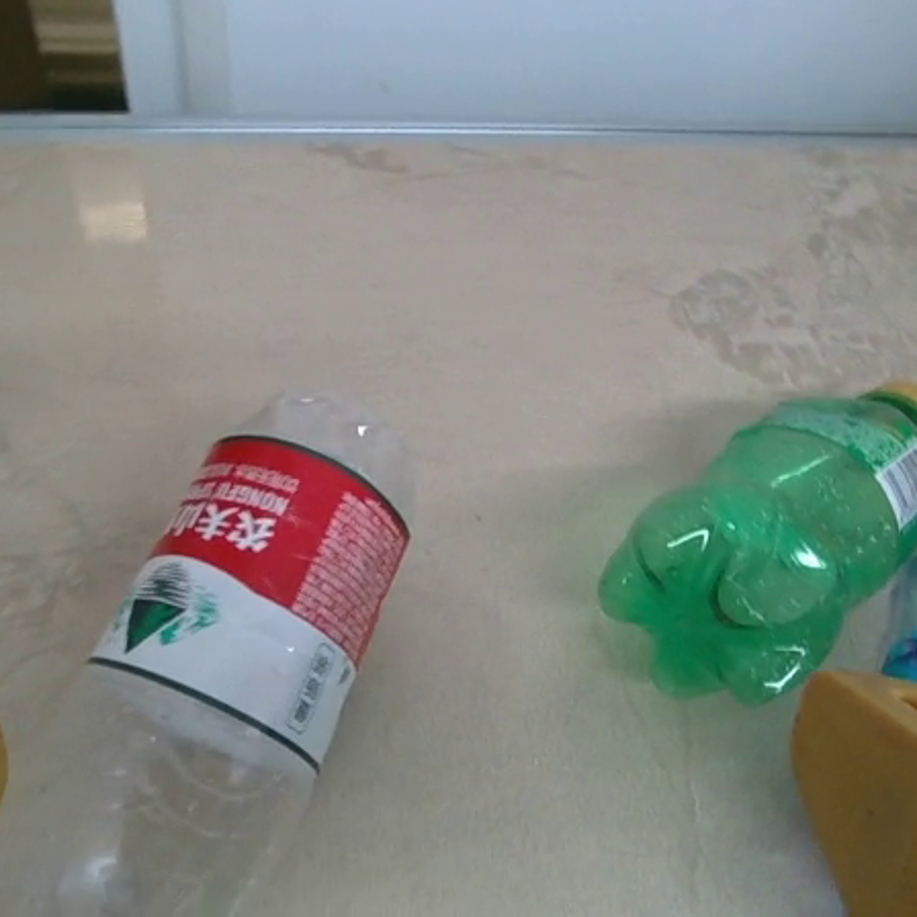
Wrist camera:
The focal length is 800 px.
The side offset from the fingertips to the green bottle near (772, 570) works out to 0.100 m right.
